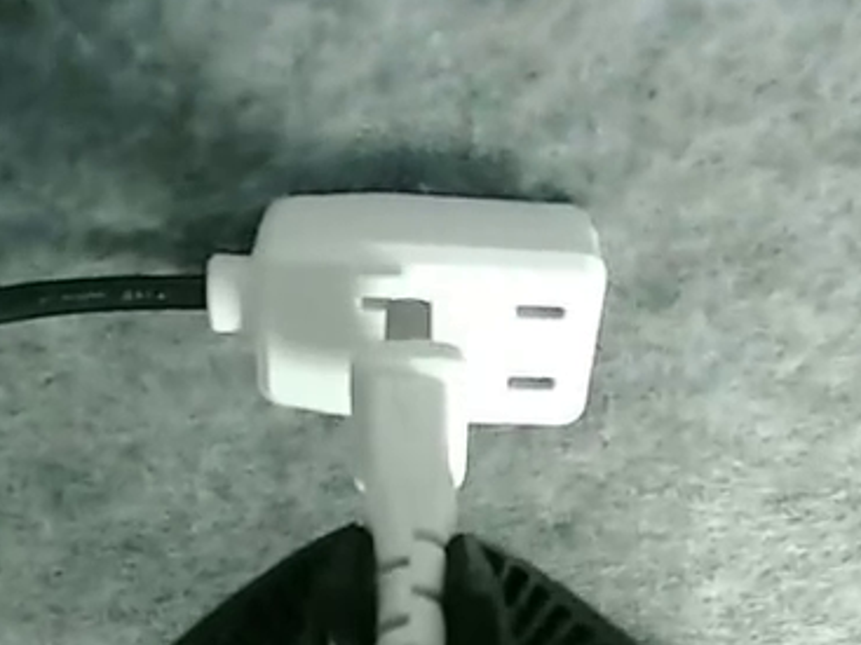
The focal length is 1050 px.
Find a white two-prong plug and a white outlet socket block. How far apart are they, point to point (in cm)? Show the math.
White two-prong plug: pixel (423, 320), depth ≈ 14.7 cm
White outlet socket block: pixel (510, 275), depth ≈ 14.6 cm
Difference across the image ≈ 1.4 cm
Depth difference = 14.7 - 14.6 = 0.1 cm
Distance = √(difference across the image² + depth difference²) = √(1.4² + 0.1²) = 1.4 cm
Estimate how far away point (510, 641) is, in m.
0.109
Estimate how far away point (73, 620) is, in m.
0.202
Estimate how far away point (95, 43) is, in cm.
14.0
